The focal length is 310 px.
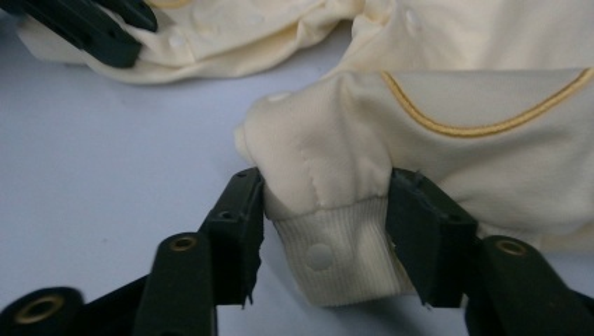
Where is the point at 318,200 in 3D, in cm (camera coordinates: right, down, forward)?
(0.7, 1.0, 8.9)

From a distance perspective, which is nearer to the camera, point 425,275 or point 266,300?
point 425,275

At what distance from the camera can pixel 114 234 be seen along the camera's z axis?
0.138 meters

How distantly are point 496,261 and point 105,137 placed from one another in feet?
0.581

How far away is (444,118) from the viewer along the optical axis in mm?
87

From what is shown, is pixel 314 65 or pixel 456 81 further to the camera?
pixel 314 65

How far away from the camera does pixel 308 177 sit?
0.089 meters

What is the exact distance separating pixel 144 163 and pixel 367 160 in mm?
114

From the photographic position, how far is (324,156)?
8.9 cm

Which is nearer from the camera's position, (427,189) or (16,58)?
(427,189)

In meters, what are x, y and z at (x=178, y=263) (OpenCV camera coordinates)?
(-0.024, 0.019, 0.061)

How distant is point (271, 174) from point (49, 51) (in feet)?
0.560

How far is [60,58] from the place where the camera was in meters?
0.175

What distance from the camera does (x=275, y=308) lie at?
116 mm

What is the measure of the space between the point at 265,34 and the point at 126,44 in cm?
6.6

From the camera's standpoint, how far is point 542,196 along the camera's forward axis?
0.082 meters

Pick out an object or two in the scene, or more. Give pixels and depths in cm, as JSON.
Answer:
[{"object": "ribbed cuff", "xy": [336, 258], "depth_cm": 9.1}]

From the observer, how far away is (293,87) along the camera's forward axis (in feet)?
0.511
